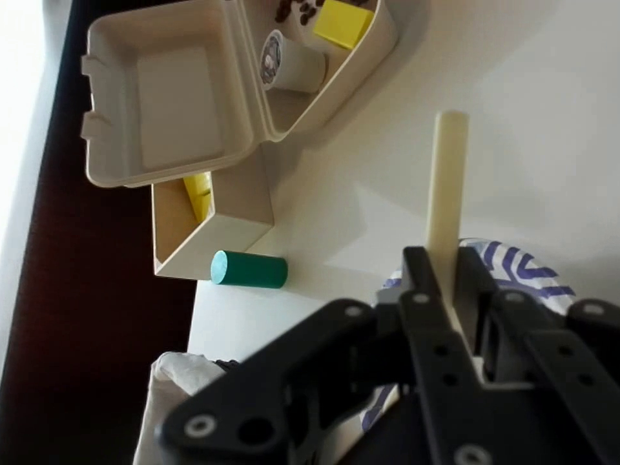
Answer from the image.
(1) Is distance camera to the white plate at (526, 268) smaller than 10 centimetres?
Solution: no
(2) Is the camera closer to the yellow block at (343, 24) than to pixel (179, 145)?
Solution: yes
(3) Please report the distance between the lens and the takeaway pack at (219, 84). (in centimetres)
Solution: 49.9 centimetres
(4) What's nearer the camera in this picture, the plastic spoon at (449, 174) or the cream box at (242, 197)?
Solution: the plastic spoon
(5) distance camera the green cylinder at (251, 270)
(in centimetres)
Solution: 40.7 centimetres
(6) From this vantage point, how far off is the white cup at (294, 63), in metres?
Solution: 0.405 metres
